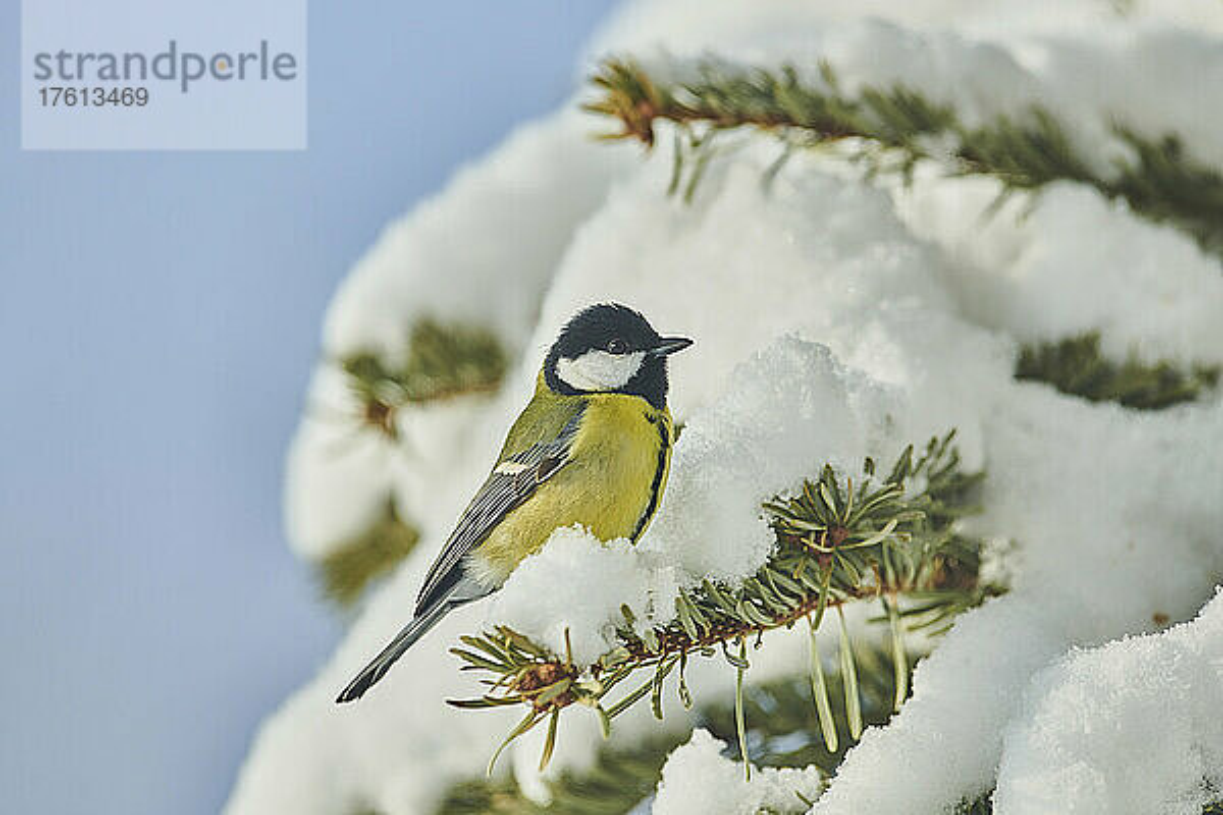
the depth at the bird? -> Looks like 0.484m.
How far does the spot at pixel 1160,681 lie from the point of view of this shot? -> Somewhere near 0.430m.
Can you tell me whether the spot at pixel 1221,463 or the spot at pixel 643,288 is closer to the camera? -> The spot at pixel 1221,463 is nearer the lens.
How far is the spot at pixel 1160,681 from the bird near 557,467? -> 0.162m or so.
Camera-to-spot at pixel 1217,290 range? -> The camera is 0.616m from the spot at pixel 1217,290.
